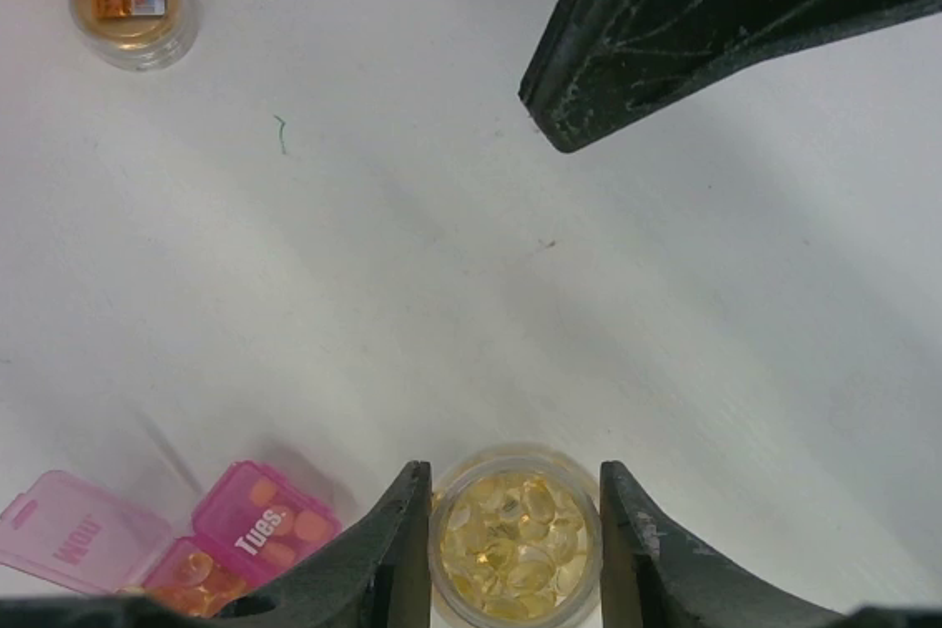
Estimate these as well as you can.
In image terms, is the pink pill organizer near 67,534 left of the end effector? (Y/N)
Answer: Y.
